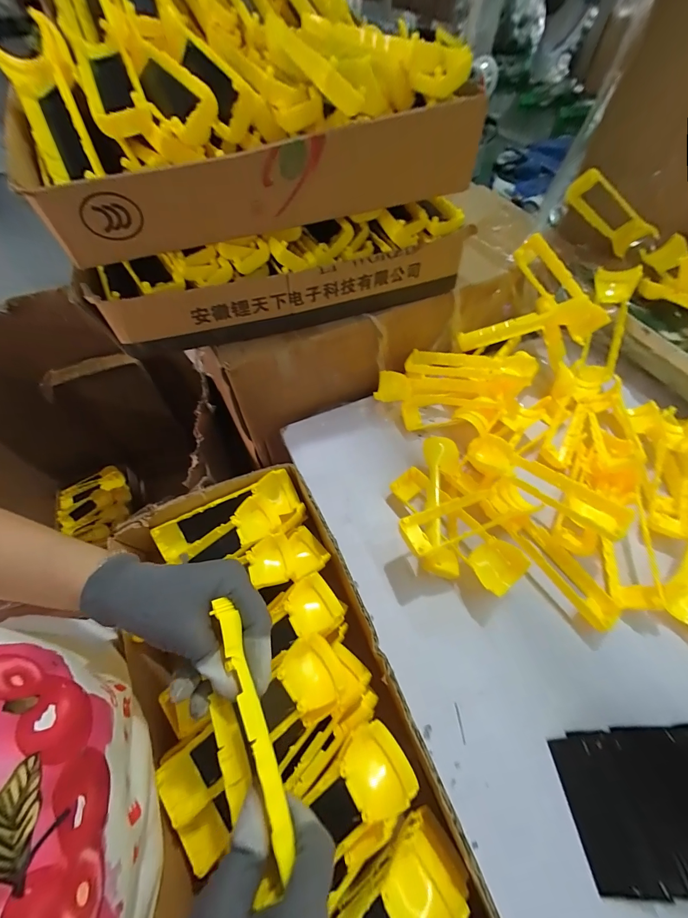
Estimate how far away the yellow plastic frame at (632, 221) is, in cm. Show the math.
Edges: (574, 180), (638, 246)
Actual span: about 13.9 cm
Span in the image = sqrt((638 - 574)^2 + (246 - 180)^2) = 92 px
Focal length: about 350 px
Depth = focal length * actual span / span in the image = 350 * 13.9 / 92 = 52.9 cm
